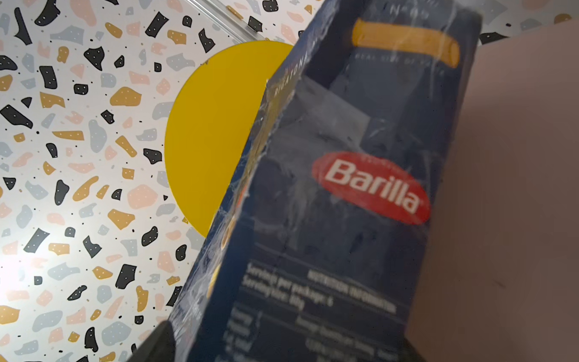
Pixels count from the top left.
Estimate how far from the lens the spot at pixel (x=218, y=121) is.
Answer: It's about 0.259 meters away.
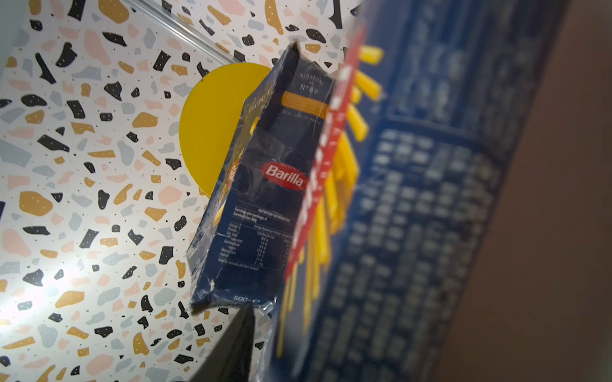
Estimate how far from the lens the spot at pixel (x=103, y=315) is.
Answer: It's about 0.618 meters away.
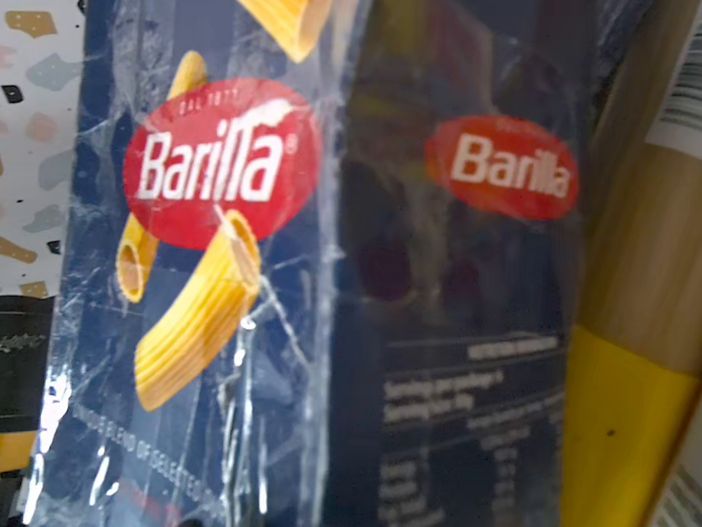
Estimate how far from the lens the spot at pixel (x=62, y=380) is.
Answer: It's about 0.177 meters away.
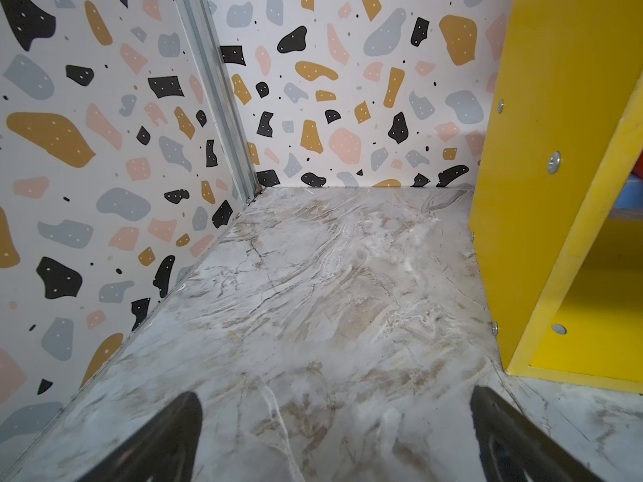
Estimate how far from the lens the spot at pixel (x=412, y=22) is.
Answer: It's about 0.368 meters away.
